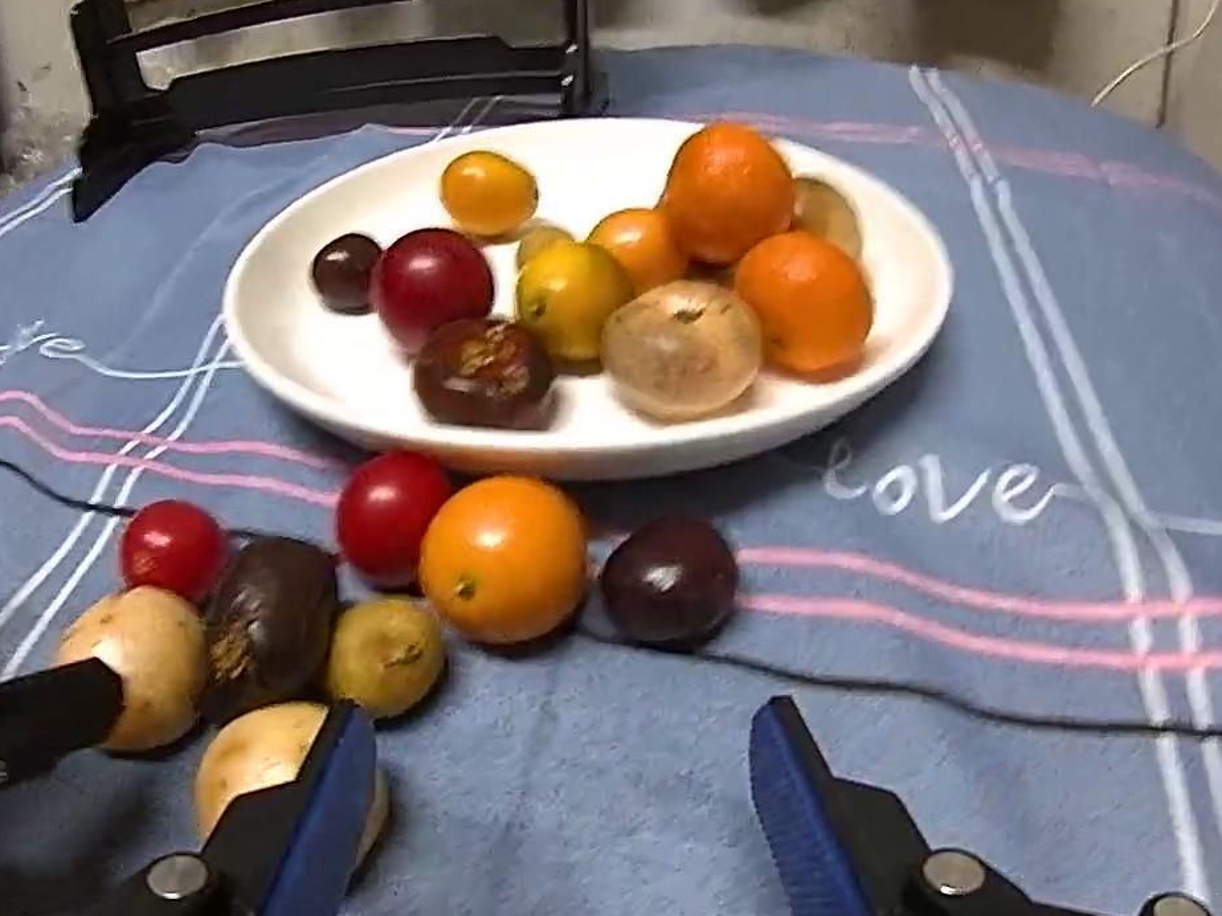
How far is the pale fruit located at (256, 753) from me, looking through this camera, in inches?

Roughly 5.2 in.

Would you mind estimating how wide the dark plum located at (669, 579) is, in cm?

The dark plum located at (669, 579): about 3.0 cm.

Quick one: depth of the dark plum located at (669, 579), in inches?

I'd estimate 6.8 in.

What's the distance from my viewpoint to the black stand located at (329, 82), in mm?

It's 455 mm away.

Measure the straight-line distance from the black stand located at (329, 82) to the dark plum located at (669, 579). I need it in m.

Best guess: 0.440 m.

